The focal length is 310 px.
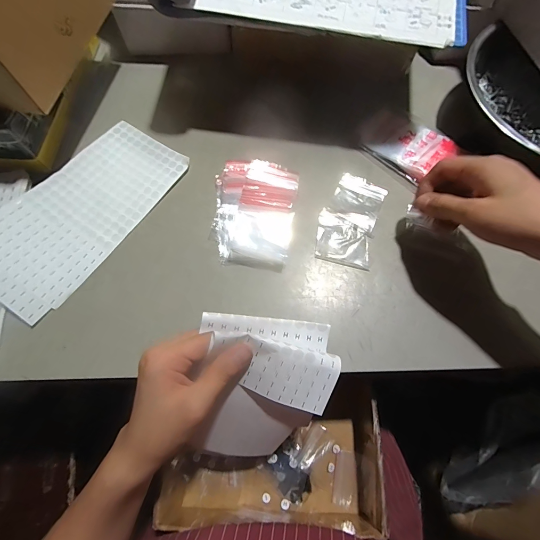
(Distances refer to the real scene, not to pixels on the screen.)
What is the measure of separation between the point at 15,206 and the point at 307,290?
0.356 meters

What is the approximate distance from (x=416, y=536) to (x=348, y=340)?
29.2 centimetres

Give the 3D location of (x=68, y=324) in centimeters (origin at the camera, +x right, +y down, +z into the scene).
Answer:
(-21.6, 5.8, 33.7)

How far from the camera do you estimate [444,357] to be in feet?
1.034

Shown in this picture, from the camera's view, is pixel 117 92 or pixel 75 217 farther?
pixel 117 92

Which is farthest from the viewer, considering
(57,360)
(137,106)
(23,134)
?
(137,106)

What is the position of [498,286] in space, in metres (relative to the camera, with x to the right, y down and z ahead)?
(0.264, 0.019, 0.362)

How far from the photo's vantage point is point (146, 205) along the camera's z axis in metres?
0.384

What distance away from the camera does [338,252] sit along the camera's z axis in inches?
14.19

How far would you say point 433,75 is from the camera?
1.512 ft

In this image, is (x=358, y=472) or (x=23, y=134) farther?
(x=358, y=472)

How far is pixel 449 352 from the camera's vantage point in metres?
0.317

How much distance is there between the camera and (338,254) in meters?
0.360

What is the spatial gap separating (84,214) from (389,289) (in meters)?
0.367

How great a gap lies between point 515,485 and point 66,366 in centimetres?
77.1

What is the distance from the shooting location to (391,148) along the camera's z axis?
402 millimetres

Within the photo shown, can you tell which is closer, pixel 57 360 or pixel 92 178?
pixel 57 360

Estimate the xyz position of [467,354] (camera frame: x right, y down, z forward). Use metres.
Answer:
(0.198, 0.085, 0.315)

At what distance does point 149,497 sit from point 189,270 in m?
0.264

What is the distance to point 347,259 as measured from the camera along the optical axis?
0.358 metres

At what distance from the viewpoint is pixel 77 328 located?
1.107 ft

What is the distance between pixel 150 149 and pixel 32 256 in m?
0.190

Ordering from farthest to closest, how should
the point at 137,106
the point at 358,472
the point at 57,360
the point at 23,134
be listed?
1. the point at 137,106
2. the point at 358,472
3. the point at 23,134
4. the point at 57,360
